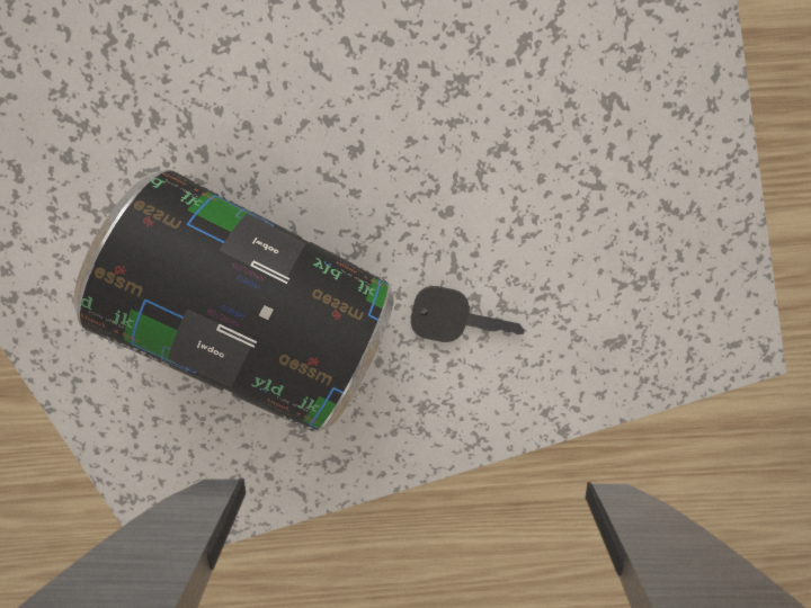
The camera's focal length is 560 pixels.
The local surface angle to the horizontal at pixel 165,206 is 57 deg.
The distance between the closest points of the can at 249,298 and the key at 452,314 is 1.8 cm.
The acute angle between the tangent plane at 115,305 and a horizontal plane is 10 deg.
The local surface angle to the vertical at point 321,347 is 69 deg.
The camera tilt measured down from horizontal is 70 deg.
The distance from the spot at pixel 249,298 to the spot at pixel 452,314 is 11.1 cm.
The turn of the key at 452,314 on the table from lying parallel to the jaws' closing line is 13 deg.
